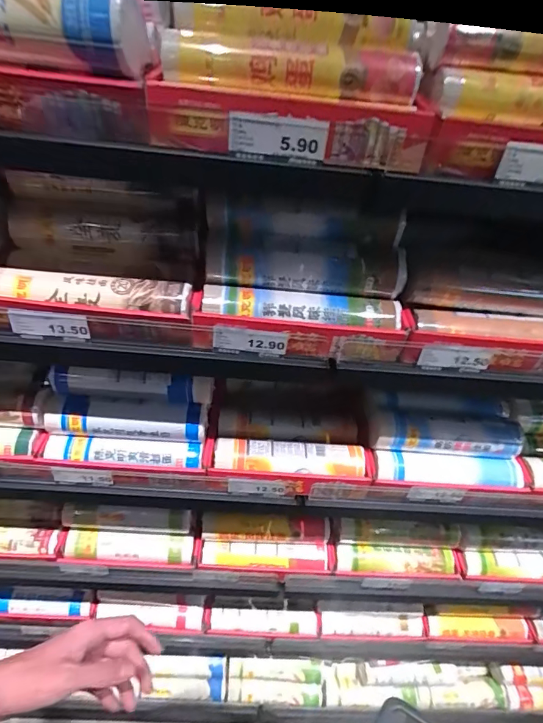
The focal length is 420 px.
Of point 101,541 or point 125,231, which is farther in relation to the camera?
point 101,541

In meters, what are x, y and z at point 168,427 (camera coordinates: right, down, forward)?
(-0.160, 0.103, 0.650)

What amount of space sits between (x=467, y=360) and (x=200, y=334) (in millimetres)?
336

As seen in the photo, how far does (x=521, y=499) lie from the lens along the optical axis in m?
0.685

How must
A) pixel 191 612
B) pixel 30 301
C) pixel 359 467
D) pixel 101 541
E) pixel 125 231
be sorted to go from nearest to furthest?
pixel 30 301 → pixel 125 231 → pixel 359 467 → pixel 101 541 → pixel 191 612

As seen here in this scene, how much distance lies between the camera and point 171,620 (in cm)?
96.7

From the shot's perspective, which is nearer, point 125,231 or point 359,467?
point 125,231

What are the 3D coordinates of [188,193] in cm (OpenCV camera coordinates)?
(-10.0, -20.1, 49.9)

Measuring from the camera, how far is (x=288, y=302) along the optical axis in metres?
0.502

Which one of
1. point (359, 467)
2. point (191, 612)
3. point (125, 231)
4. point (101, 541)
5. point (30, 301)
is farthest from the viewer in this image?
point (191, 612)

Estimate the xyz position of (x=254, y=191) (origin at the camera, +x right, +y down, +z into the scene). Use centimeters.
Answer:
(-1.8, -18.2, 44.6)

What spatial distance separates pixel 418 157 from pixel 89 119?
30.3 cm

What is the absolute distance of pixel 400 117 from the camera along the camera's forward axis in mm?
371

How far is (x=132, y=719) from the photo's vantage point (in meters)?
1.127

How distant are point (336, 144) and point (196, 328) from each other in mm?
247

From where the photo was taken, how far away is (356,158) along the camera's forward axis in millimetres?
388

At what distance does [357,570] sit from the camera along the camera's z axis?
82.7 centimetres

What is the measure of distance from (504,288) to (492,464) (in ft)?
1.044

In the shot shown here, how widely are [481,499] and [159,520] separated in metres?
0.582

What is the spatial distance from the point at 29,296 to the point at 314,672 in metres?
1.127

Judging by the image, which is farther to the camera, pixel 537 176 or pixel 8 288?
pixel 8 288

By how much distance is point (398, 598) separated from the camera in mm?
861

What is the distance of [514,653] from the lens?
1038mm
